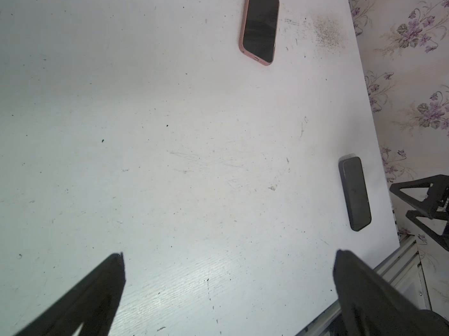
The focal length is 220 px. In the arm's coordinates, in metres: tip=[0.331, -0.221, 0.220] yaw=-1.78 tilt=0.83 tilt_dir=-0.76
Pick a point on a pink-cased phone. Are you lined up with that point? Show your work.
Pink-cased phone: pixel (240, 43)
Going straight down, the gripper lands at: (146, 218)
Offset right in the picture ≈ 0.139 m
Offset up in the picture ≈ 0.272 m
Picture right, in the arm's axes = (cos(yaw), sin(yaw)) = (cos(-1.78), sin(-1.78)) = (-0.208, -0.978)
Picture up, in the arm's axes = (-sin(yaw), cos(yaw)) = (0.978, -0.208)
Move = offset right · picture right + offset up · picture up = 0.139 · (-0.208, -0.978) + 0.272 · (0.978, -0.208) = (0.237, -0.193) m
New position = tip + move = (0.331, -0.221) + (0.237, -0.193) = (0.568, -0.414) m
Distance to move = √(0.237² + (-0.193)²) = 0.306 m
Lined up (within 0.02 m)? 0.306 ≥ 0.02, so no
